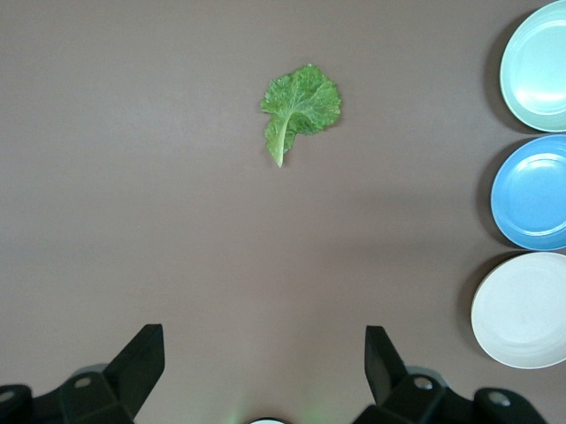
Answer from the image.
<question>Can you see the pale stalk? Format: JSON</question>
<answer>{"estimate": true}</answer>
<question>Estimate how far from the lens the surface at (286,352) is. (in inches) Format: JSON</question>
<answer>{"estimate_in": 26.5}</answer>
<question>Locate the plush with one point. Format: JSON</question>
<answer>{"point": null}</answer>
